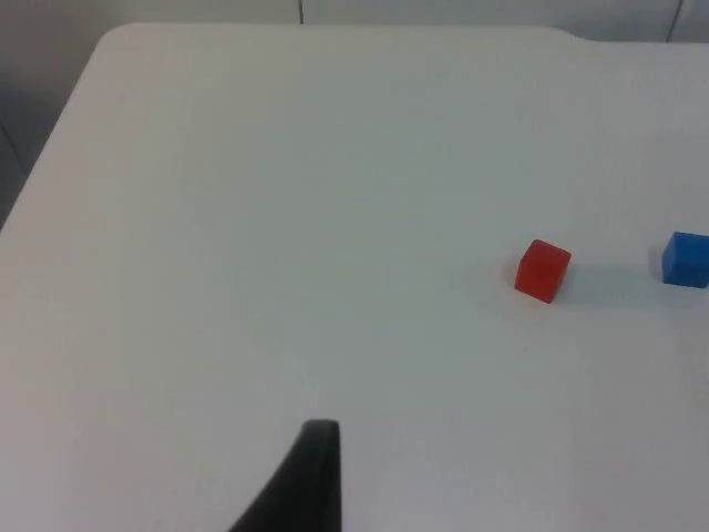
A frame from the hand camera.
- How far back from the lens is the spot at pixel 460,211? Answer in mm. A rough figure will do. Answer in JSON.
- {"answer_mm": 561}
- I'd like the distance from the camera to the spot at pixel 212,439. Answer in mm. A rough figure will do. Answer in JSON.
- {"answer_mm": 431}
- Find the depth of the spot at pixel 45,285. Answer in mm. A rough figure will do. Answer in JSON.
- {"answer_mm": 512}
